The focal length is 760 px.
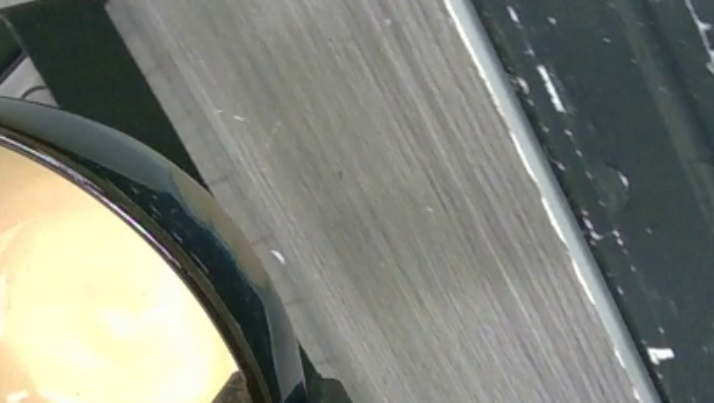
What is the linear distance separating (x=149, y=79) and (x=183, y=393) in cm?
23.7

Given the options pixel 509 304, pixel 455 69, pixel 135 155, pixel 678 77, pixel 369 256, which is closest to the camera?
pixel 135 155

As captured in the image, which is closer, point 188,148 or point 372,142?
point 372,142

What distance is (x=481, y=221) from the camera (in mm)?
308

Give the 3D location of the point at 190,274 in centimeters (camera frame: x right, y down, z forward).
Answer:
(-2.4, 1.1, 10.8)

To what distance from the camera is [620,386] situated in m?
0.305

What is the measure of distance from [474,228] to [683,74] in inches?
3.78

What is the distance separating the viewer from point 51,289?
16.6 cm

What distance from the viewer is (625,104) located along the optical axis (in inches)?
10.35

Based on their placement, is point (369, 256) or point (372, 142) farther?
point (369, 256)

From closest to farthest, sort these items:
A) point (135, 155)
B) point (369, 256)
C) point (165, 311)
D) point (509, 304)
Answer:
point (135, 155), point (165, 311), point (509, 304), point (369, 256)

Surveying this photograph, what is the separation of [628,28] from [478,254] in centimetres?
10.4

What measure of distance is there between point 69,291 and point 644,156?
193mm

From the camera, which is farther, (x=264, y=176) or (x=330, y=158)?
(x=264, y=176)

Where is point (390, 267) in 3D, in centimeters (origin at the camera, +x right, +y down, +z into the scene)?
(1.4, 3.0, 34.0)

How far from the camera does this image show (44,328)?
17.0 cm

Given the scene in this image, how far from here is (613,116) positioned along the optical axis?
0.267m

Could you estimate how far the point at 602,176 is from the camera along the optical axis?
0.276m

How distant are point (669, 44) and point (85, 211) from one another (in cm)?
18.7

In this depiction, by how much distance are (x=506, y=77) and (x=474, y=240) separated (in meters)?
0.068

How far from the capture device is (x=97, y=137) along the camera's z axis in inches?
4.69

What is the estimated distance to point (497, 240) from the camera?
30.8 centimetres

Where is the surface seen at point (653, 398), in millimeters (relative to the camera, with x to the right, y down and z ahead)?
(116, 78, 300)
